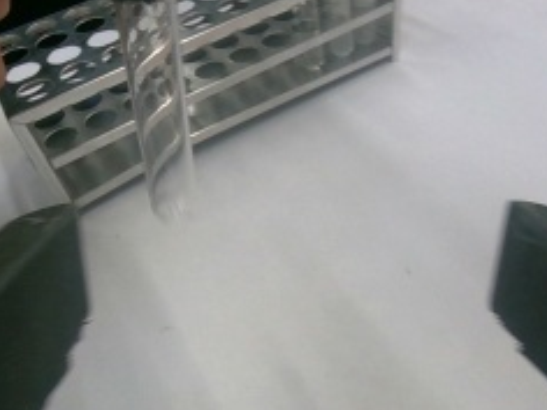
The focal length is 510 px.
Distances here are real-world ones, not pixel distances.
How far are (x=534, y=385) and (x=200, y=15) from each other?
0.242 meters

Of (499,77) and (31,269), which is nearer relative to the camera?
(31,269)

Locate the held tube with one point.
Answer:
[158,96]

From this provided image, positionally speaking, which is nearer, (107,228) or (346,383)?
(346,383)

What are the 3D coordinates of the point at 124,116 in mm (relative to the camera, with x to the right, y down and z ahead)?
(-82, -48, 277)

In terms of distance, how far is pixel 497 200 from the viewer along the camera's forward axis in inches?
9.98

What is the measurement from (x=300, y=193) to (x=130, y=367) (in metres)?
0.125

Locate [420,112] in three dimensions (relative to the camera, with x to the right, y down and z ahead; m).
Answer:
(0.089, -0.056, 0.312)

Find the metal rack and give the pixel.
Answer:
[228, 35]

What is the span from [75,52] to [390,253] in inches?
7.79

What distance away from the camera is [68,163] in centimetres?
28.7

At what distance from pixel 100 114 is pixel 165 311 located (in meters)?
0.120

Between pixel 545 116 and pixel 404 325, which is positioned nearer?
pixel 404 325

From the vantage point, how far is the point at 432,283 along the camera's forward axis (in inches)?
8.81

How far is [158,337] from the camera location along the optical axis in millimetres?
223

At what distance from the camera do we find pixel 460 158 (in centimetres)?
27.9

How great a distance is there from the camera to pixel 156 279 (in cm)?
24.7

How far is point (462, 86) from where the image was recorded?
1.067ft

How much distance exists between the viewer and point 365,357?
20.3cm
